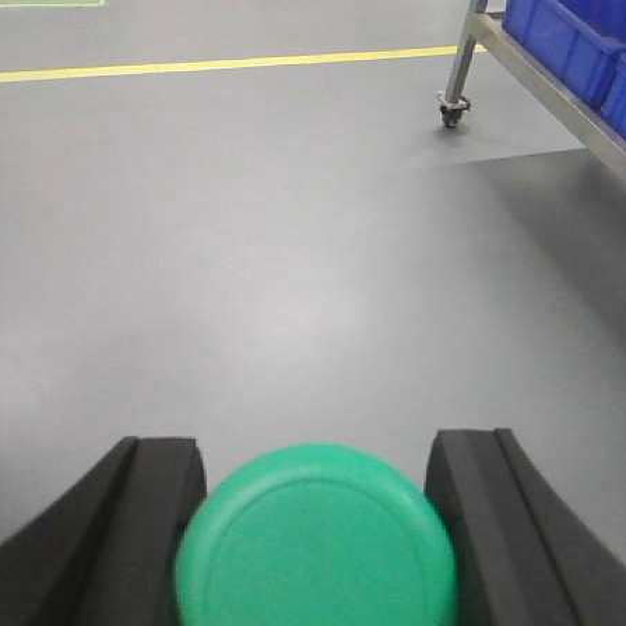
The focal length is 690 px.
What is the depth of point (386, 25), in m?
2.723
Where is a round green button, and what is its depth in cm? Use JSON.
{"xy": [315, 566], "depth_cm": 9.1}
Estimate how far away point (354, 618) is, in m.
0.089
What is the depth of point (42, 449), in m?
1.308
